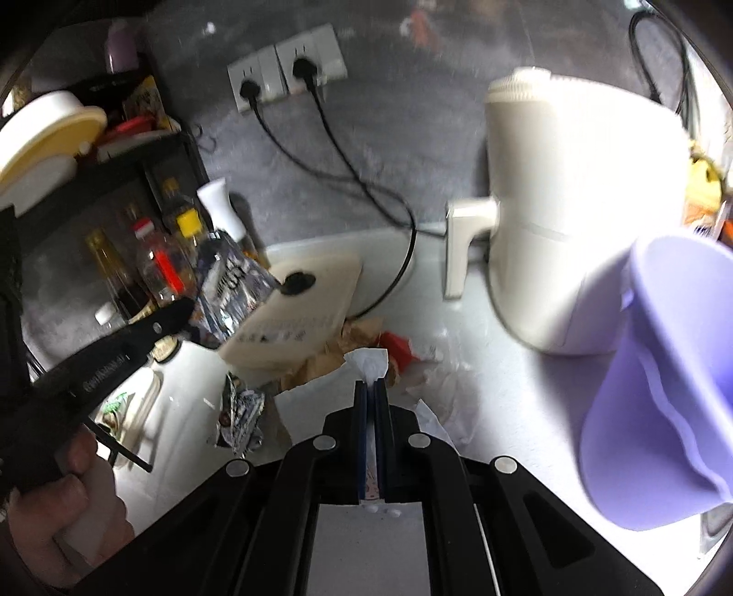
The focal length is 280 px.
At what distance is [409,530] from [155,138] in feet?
1.850

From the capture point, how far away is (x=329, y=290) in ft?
1.250

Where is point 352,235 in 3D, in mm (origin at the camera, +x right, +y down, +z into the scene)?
(-24, -129, 451)

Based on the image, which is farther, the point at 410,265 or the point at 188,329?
the point at 410,265

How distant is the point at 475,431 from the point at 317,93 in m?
0.450

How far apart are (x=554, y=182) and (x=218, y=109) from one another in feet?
1.555

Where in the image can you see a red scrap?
[396,344]

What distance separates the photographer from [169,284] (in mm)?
352

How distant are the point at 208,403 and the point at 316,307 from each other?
0.190 meters

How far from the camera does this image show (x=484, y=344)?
28.7 centimetres

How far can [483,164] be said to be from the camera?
0.336 meters

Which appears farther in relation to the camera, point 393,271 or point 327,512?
point 393,271

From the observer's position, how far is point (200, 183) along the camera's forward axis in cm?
39.5

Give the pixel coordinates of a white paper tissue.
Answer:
(369, 361)

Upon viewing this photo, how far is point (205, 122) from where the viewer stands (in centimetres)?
33.5

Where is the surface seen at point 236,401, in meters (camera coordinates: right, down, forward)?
(-0.117, 0.078, 0.225)

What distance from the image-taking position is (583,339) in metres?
0.212

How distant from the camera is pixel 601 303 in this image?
0.182 metres

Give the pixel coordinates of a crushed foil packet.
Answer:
[241, 412]
